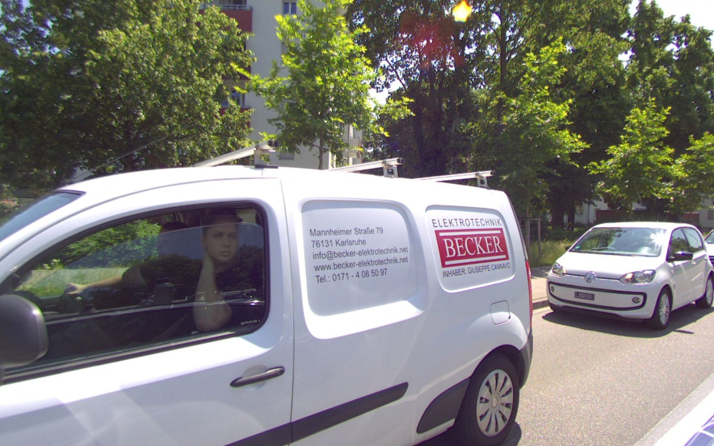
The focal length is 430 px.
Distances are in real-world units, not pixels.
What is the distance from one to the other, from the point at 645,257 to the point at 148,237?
6708mm

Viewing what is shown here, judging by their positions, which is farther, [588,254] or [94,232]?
[588,254]

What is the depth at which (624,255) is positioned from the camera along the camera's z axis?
633 centimetres

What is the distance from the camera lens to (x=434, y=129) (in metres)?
16.2

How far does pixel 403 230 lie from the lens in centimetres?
251

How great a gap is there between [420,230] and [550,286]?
204 inches

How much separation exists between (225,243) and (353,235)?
2.10 ft

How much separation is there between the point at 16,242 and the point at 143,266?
131 centimetres

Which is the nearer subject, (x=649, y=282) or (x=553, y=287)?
(x=649, y=282)

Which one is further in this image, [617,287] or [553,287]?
[553,287]

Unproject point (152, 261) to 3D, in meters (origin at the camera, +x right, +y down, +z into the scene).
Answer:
(-1.28, 0.23, 2.73)

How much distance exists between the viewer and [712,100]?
3276 centimetres

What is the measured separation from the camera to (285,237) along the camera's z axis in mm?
1902

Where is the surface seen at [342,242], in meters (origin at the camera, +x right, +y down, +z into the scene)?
(-0.07, 0.09, 2.19)

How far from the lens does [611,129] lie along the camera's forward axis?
2315 centimetres

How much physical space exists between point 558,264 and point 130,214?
681cm

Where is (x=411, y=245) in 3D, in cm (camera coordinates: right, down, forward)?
(31, 12, 247)

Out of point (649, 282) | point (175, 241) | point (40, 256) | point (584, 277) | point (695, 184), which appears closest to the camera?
point (40, 256)

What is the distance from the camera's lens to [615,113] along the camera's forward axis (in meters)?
23.2

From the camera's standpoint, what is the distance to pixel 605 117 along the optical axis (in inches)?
1039

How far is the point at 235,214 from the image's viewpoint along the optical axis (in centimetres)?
214

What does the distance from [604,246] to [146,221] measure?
8.20 m

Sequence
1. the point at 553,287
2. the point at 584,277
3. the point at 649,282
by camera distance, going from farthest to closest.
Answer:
the point at 553,287 → the point at 584,277 → the point at 649,282
